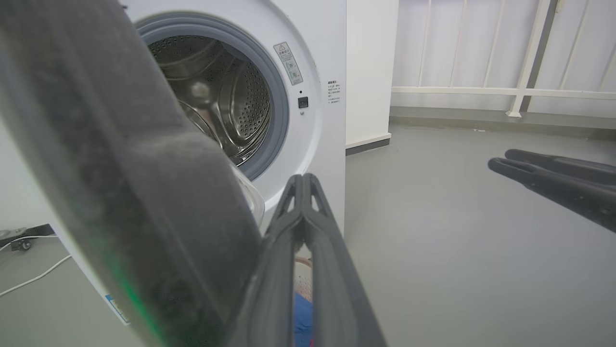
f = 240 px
the spot at (x=380, y=156) depth (feet) = 4.3
sensor-to-spot at (x=327, y=98) distance (feet) = 1.6
the spot at (x=429, y=110) vs the spot at (x=383, y=188) closest = spot at (x=383, y=188)
